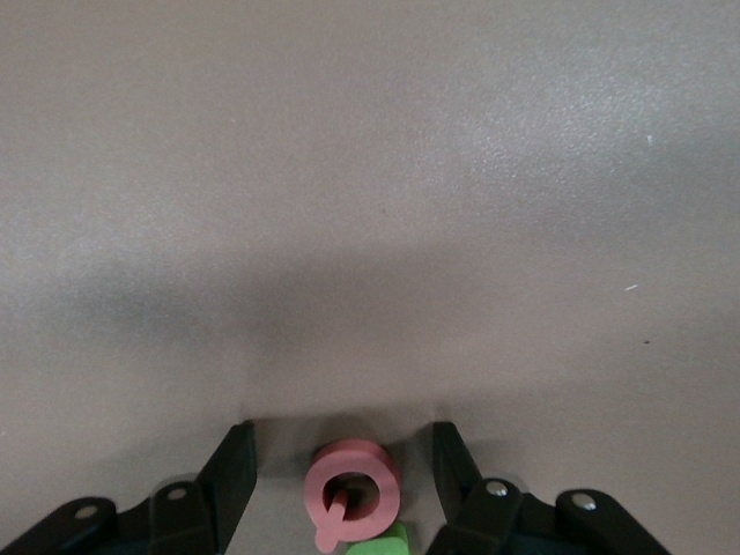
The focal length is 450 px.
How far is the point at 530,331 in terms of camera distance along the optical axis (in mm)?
144

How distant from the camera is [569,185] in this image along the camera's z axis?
0.138 m

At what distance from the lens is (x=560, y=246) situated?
0.141 m

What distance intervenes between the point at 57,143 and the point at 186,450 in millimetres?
112

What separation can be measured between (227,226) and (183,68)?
0.051 meters

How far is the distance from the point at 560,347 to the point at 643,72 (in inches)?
3.45

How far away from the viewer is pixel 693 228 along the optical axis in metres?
0.138

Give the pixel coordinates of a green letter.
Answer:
(379,541)

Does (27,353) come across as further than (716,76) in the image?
Yes

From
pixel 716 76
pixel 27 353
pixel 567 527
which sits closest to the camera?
pixel 567 527

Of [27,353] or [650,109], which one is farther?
[27,353]

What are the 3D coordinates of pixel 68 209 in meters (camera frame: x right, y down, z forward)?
(-0.102, -0.023, 0.149)

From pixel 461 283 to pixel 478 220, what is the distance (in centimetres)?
2.1

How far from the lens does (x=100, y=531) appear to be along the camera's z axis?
0.326 ft

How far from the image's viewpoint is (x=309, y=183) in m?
0.143

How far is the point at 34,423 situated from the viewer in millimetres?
159

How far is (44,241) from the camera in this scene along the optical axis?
15.0cm

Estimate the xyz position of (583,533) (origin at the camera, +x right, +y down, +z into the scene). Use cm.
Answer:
(4.4, 5.3, 9.3)
